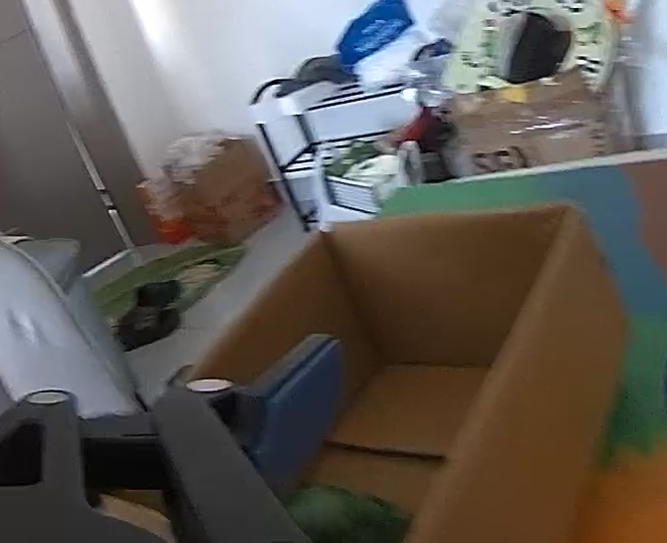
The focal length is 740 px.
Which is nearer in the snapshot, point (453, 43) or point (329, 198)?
point (453, 43)

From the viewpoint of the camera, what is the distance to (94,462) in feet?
0.29

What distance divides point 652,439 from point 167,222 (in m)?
2.66

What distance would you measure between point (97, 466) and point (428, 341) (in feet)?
1.12

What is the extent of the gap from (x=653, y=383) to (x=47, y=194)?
2.77 m

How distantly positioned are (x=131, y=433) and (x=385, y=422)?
32.0cm

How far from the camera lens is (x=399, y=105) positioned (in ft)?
6.84

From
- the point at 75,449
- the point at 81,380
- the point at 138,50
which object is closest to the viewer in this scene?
the point at 75,449

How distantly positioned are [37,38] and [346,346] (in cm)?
270.4

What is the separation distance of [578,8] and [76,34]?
195.4 centimetres

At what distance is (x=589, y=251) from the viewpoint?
12.32 inches

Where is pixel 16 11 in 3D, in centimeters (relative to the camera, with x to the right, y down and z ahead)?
(-128.3, -94.2, 260.1)

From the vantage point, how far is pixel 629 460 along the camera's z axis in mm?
318

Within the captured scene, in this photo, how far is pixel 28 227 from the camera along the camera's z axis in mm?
2720

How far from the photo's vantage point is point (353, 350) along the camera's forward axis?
0.43 meters

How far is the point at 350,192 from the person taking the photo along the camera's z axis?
6.492 ft

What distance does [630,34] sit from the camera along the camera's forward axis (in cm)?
175.6

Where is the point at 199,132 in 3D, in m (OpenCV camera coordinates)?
(-0.532, -0.525, 2.847)

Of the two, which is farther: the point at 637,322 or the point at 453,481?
the point at 637,322

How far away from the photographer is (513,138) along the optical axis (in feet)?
5.90

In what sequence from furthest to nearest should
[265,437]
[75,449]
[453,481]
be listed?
[453,481]
[265,437]
[75,449]

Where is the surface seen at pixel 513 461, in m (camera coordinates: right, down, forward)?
(0.058, 0.065, 0.240)

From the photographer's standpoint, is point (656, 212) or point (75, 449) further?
point (656, 212)
